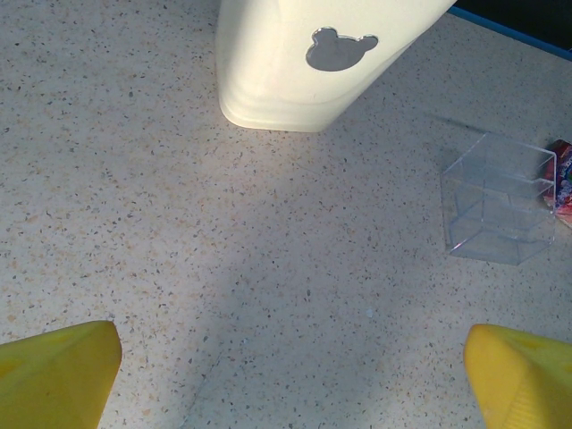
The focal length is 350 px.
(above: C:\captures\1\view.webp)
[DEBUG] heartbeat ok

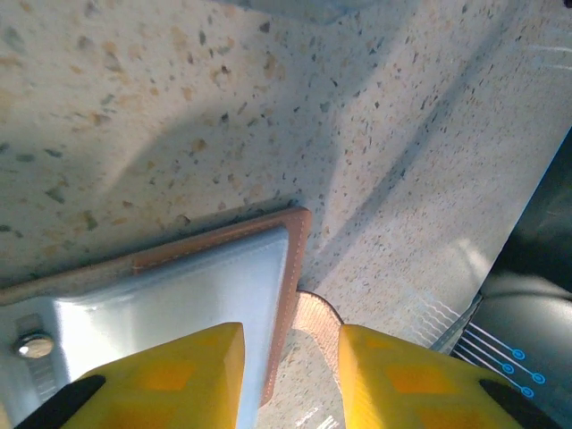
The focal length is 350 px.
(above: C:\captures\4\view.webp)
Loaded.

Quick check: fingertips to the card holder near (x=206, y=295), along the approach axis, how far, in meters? 0.005 m
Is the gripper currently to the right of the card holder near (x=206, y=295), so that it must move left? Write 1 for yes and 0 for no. 1
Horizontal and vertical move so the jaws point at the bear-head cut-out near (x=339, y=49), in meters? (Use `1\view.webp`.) right 0.032 m and up 0.065 m
